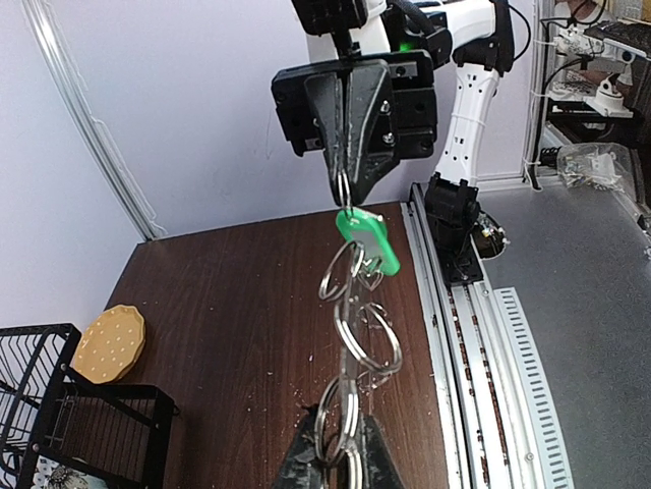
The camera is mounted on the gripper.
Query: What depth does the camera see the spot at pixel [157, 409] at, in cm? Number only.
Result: 41.7
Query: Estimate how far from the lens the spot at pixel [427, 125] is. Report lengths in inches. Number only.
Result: 8.0
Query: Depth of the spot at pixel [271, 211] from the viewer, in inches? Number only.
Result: 32.9
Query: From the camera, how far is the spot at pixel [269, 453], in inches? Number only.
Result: 16.1
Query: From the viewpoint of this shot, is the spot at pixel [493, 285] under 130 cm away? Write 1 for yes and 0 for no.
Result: 1
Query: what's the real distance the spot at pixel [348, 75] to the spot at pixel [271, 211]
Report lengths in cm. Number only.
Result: 68.3
